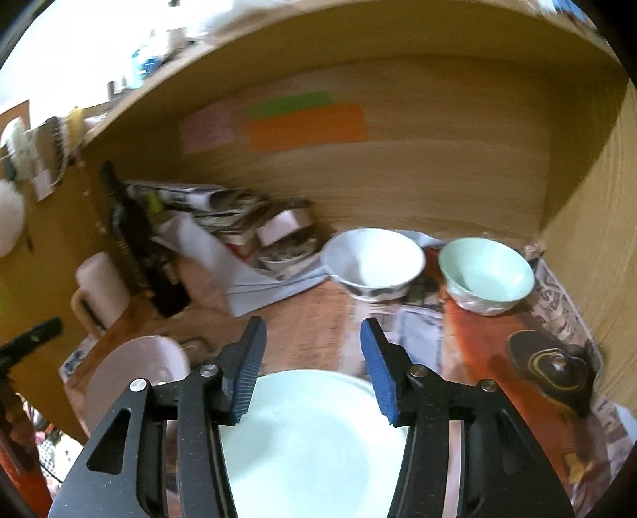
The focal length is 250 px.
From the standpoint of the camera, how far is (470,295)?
0.787 ft

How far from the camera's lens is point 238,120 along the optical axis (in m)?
0.379

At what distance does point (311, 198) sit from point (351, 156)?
4.17 inches

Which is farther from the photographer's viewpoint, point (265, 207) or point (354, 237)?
point (265, 207)

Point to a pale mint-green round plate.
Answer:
(315, 446)

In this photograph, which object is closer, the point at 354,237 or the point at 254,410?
the point at 254,410

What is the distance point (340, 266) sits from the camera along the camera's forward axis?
38.0cm

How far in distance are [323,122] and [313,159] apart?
0.219 feet

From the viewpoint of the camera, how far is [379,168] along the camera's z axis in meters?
0.357

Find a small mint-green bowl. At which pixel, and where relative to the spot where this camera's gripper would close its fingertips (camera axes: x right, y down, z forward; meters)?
(486, 275), offset (0.266, -0.019, 0.179)

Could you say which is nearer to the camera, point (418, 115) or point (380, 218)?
point (418, 115)

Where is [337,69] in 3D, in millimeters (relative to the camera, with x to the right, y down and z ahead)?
(38, -292, 282)

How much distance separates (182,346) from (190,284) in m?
0.113

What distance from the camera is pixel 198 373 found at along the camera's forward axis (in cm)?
7.1

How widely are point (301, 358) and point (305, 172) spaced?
29.7cm

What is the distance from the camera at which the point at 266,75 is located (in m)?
0.283

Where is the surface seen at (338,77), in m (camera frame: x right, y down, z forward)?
(0.039, -0.280, 0.290)

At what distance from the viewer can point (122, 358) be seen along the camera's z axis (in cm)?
22.1

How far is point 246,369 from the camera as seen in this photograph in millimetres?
80
